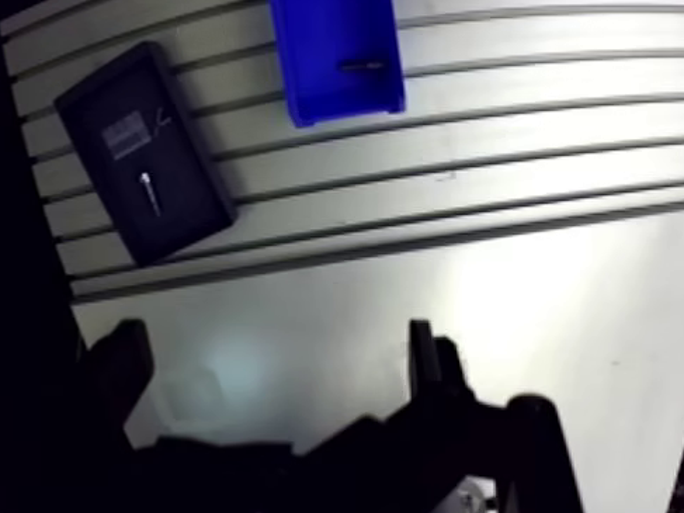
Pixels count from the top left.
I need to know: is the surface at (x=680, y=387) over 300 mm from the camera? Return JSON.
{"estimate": true}
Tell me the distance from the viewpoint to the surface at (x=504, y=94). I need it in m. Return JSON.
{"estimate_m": 0.507}
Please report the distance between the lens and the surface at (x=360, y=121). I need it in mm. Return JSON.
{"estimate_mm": 528}
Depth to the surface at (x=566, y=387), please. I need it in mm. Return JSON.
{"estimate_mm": 617}
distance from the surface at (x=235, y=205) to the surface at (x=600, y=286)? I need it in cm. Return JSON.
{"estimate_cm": 41.5}
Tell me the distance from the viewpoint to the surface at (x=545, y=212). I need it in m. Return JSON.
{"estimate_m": 0.551}
